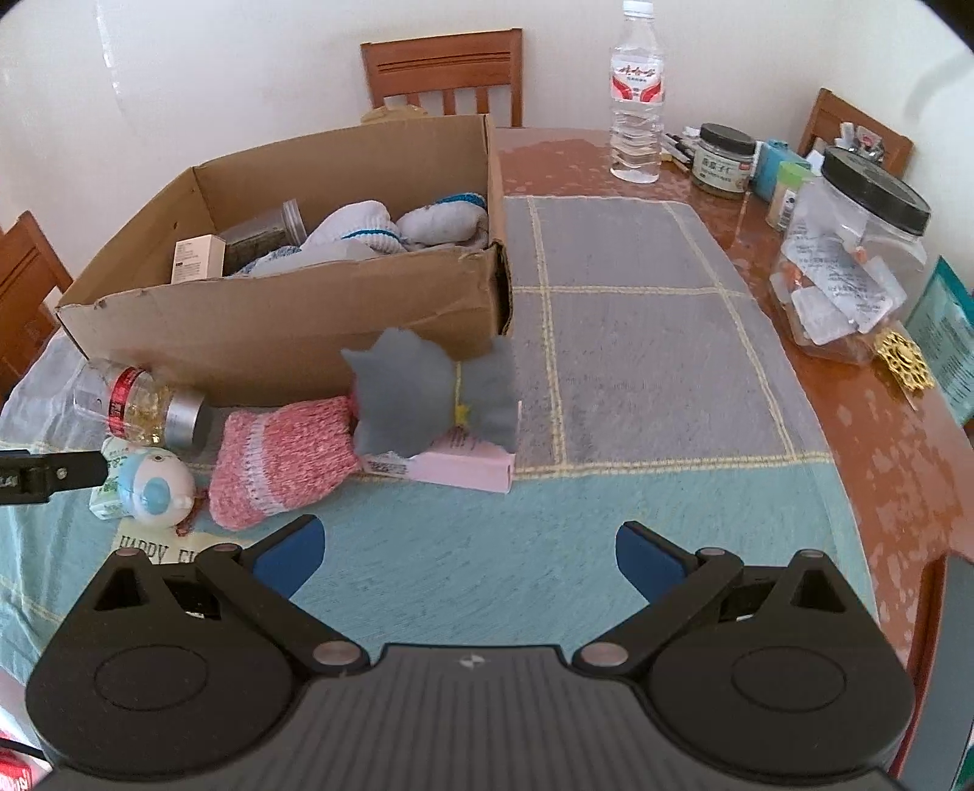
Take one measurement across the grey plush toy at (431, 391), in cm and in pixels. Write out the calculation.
Physical span: about 6.5 cm
Edge pixels: (355, 394), (514, 388)
Apparent span = sqrt((514 - 355)^2 + (394 - 388)^2) = 159 px
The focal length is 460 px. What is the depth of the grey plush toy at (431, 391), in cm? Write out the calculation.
Distance from the camera = focal length * physical span / apparent span = 460 * 6.5 / 159 = 18.8 cm
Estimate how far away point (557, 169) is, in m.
0.466
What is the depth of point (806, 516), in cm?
19.5
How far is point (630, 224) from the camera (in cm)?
37.3
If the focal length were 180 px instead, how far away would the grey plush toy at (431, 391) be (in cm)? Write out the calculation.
Distance from the camera = focal length * physical span / apparent span = 180 * 6.5 / 159 = 7.4 cm
